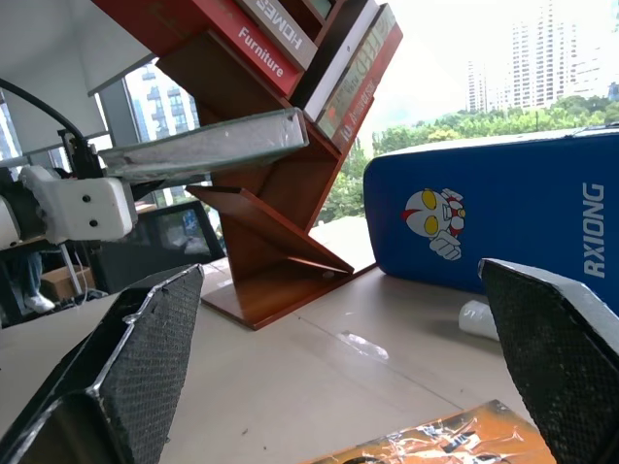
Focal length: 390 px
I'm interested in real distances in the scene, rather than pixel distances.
Going straight from the spot at pixel x=324, y=126 to the spot at pixel x=446, y=242 covers 19.1cm.
The distance between the camera and the spot at pixel x=324, y=126 comes out to 44.8cm.
From the spot at pixel x=239, y=89 to the spot at pixel x=436, y=181 it is 23.6cm.
The spot at pixel x=239, y=89 sits 42.0cm from the camera.
The spot at pixel x=341, y=380 sits 31.6cm from the camera.
The range from the camera to the spot at pixel x=446, y=242 is 42.3cm.
